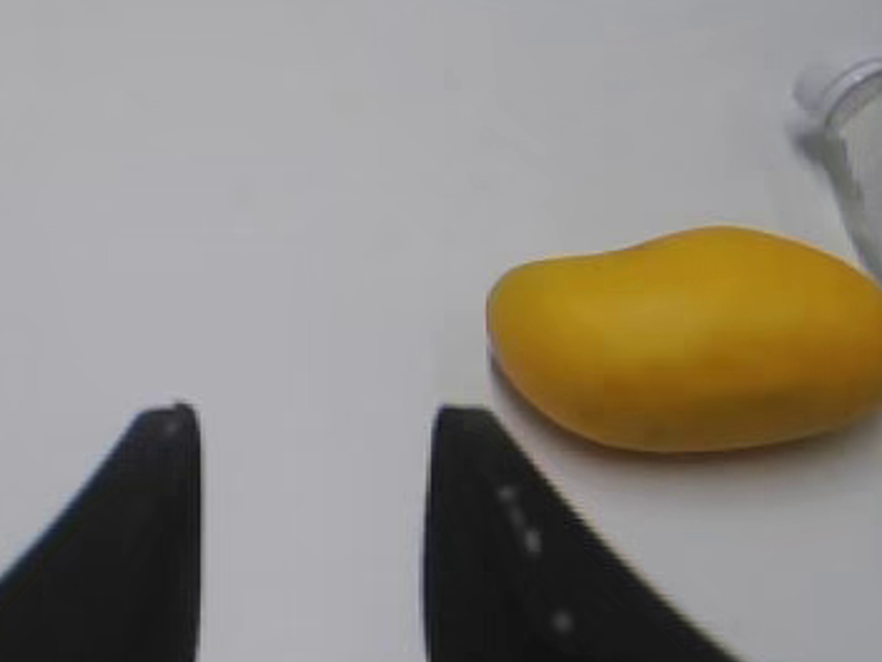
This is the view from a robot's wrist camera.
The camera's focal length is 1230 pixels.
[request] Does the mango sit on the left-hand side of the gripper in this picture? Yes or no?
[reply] No.
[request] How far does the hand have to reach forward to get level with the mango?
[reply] 8.1 in.
